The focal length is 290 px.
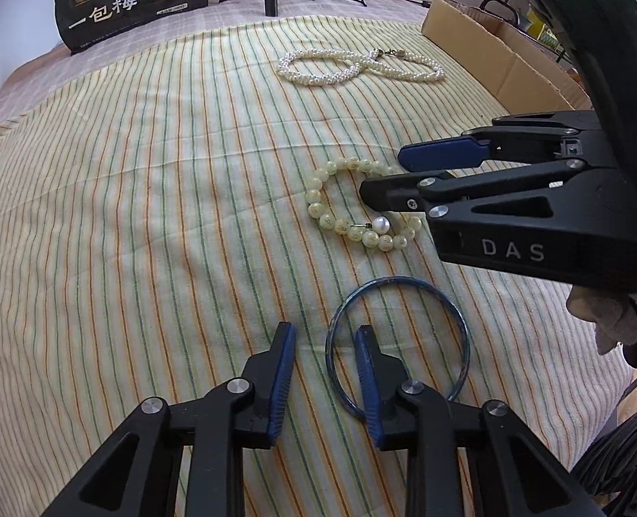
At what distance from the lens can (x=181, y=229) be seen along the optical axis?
12.7cm

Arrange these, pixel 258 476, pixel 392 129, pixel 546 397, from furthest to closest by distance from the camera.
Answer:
pixel 392 129 → pixel 546 397 → pixel 258 476

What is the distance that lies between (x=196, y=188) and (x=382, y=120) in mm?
128

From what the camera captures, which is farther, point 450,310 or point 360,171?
point 360,171

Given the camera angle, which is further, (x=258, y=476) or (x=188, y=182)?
(x=188, y=182)

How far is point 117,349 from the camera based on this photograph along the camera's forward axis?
101 mm

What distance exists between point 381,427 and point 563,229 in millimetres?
70

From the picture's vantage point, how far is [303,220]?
0.14m

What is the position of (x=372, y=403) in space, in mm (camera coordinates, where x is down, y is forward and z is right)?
(42, 75, 16)

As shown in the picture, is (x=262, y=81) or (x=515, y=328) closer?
(x=515, y=328)

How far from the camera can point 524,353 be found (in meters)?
0.12

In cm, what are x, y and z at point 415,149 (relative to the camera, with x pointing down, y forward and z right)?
(-6.3, 15.0, 5.6)

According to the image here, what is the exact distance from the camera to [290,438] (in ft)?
0.32

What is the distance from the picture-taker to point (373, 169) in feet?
0.50

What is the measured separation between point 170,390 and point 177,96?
19.1cm

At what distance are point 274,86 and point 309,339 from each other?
17.2 cm

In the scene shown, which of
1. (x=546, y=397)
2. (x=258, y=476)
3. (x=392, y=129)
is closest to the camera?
(x=258, y=476)

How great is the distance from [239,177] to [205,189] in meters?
0.02

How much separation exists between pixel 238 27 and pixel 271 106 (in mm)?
164

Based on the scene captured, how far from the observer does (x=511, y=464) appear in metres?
0.04

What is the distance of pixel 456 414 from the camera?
66 mm

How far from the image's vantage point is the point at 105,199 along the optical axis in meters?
0.13

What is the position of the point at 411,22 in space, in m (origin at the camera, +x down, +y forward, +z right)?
(-0.357, 0.304, 0.138)
